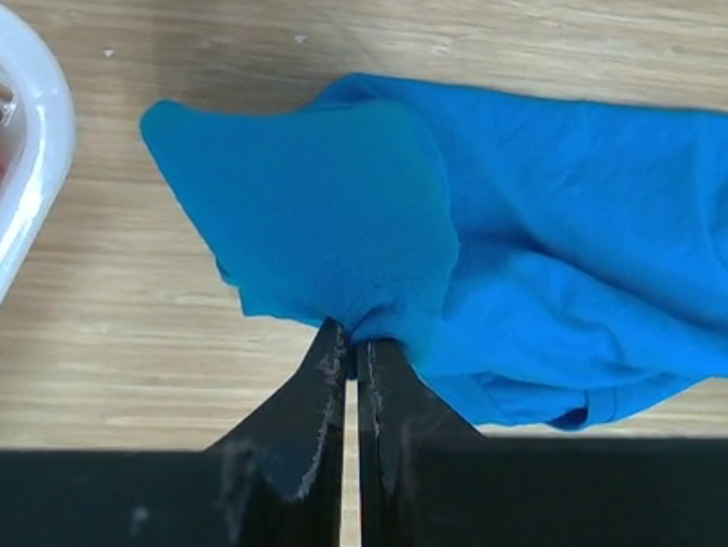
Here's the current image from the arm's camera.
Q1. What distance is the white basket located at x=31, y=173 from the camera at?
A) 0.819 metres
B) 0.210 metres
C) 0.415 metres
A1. B

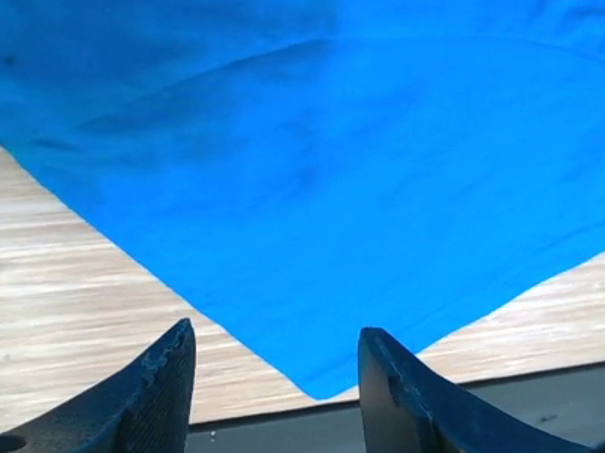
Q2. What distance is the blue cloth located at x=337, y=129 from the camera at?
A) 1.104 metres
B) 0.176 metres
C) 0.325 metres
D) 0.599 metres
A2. B

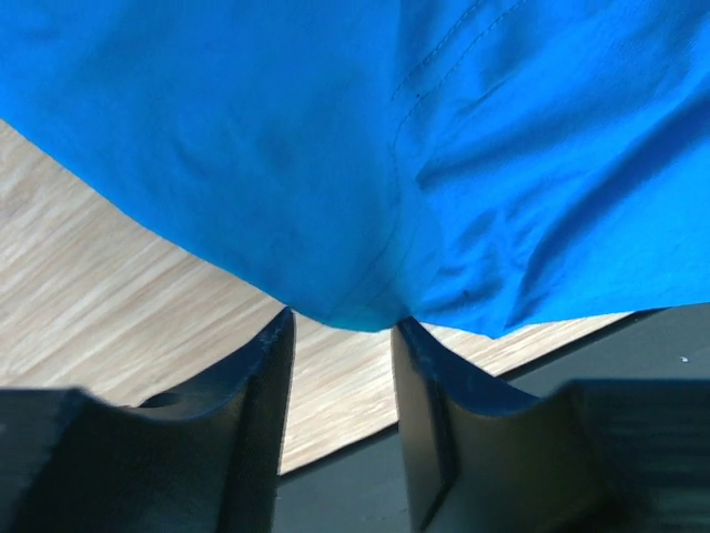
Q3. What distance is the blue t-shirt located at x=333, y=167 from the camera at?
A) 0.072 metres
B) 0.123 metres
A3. B

